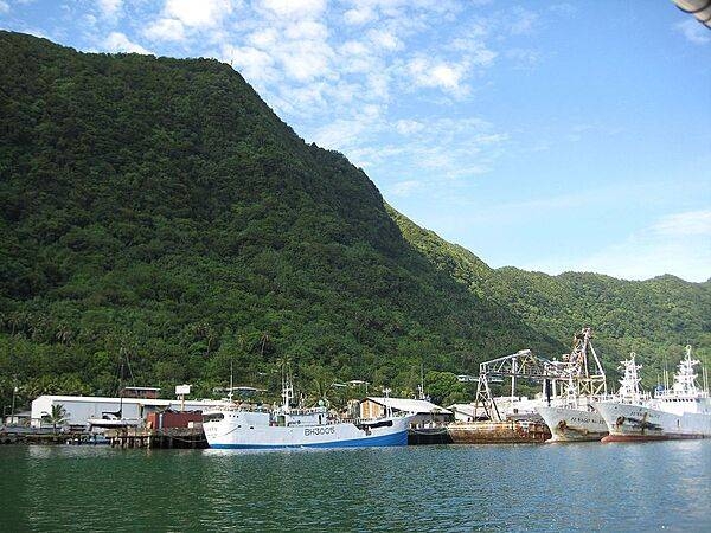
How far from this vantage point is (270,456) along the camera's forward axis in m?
63.7

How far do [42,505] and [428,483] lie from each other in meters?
18.4

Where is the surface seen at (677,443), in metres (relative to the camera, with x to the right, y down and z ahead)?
(30.41, 16.75, 72.88)

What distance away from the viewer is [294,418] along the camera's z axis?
76688 mm

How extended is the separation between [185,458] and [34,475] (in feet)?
60.2

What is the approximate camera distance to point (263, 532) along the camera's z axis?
24984 millimetres

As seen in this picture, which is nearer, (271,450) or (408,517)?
(408,517)

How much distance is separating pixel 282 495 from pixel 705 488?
59.8ft

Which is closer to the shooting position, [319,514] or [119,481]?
[319,514]

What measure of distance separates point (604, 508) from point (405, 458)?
103ft

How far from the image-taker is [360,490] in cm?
3622

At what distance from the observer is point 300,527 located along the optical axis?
2592cm

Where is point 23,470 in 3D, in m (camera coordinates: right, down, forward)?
(-18.98, 11.67, 44.03)

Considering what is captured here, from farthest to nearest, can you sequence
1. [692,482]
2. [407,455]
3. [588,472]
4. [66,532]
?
[407,455], [588,472], [692,482], [66,532]

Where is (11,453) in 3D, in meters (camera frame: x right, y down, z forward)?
(-27.07, 14.68, 60.62)

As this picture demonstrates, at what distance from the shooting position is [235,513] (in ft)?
95.1

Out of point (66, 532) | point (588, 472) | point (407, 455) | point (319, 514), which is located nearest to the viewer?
point (66, 532)

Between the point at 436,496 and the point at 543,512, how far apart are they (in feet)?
20.1

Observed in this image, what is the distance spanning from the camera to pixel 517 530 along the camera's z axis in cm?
2500

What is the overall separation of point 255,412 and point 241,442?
3281 mm

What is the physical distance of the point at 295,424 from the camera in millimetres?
76375

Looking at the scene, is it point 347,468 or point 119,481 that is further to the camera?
point 347,468

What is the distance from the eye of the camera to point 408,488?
3722 centimetres
